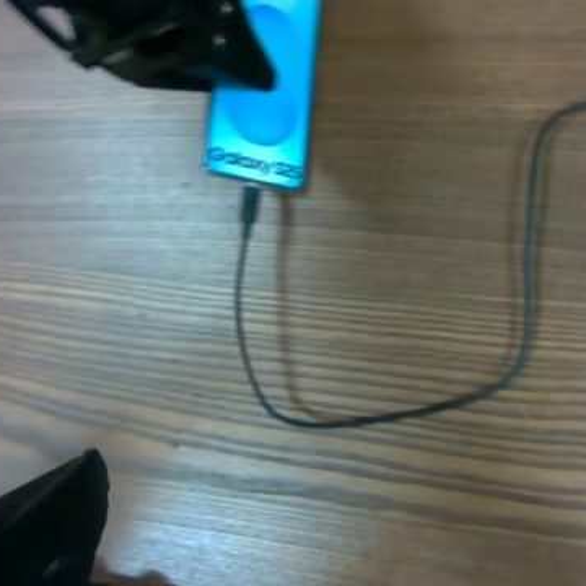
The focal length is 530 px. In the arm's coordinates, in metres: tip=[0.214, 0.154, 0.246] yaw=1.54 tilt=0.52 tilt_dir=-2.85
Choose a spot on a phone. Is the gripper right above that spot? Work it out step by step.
Phone: pixel (258, 137)
Spot straight below the gripper: (435, 370)
Gap right in the picture ~ -0.116 m
Gap up in the picture ~ 0.154 m
Picture right, in the arm's axes = (cos(yaw), sin(yaw)) = (cos(1.54), sin(1.54)) = (0.031, 1.000)
Picture up, in the arm's axes = (-sin(yaw), cos(yaw)) = (-1.000, 0.031)
Move = gap right * picture right + gap up * picture up = -0.116 * (0.031, 1.000) + 0.154 * (-1.000, 0.031) = (-0.158, -0.111) m
Goal = tip + move = (0.214, 0.154) + (-0.158, -0.111) = (0.056, 0.043) m
Distance to move = sqrt((-0.158)**2 + (-0.111)**2) = 0.193 m
Lined up (within 0.02 m)? 0.193 >= 0.02, so no
